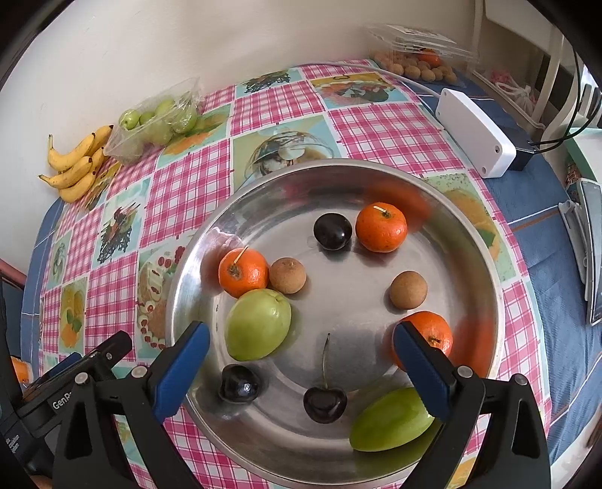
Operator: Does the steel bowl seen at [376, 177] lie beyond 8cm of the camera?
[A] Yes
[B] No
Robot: A
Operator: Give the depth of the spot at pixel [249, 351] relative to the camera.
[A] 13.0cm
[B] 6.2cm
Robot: A
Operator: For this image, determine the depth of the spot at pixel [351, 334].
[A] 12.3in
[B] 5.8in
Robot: B
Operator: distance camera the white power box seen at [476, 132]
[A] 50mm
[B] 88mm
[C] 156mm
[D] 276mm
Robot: C
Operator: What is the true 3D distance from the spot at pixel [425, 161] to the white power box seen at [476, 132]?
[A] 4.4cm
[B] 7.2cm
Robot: B
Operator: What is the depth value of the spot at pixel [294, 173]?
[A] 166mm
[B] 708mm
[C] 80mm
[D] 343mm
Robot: A
